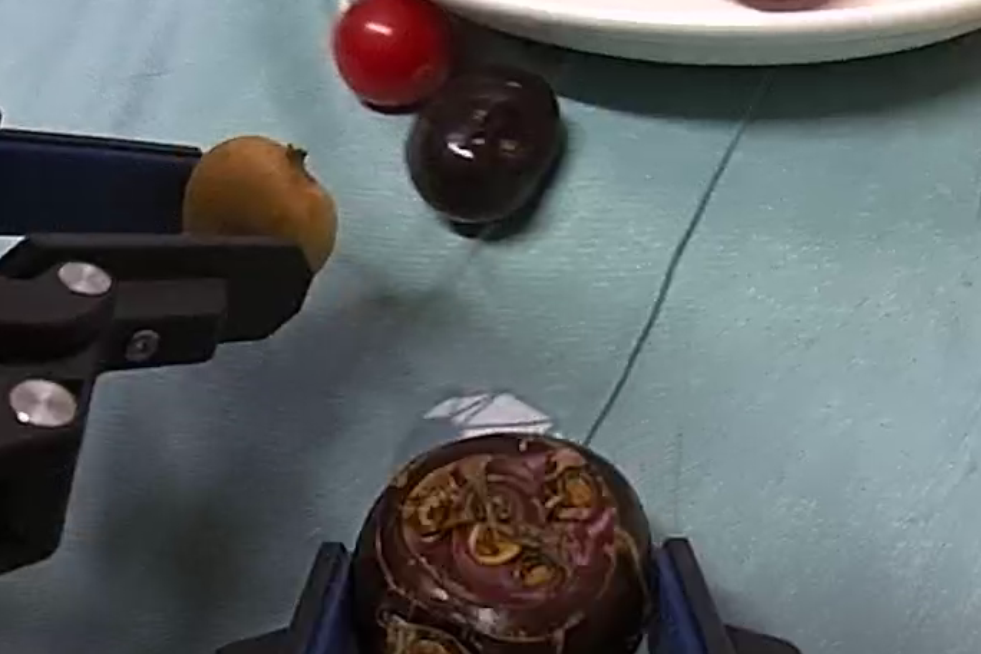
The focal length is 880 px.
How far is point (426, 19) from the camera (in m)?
0.203
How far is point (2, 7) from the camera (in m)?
0.292
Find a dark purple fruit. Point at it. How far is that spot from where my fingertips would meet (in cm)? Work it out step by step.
Where the fingertips would meet: pixel (517, 587), depth ≈ 12.9 cm
Dark purple fruit: pixel (502, 555), depth ≈ 10.7 cm
Ahead = object depth − fingertip depth = 10.7 − 12.9 = -2.2 cm
Right of the fingertips ≈ -0.2 cm
Down from the fingertips ≈ -1.0 cm
Straight-line distance = √(ahead² + right² + down²) = √((-2.2)² + (-0.2)² + (-1.0)²) = 2.4 cm
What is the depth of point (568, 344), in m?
0.176
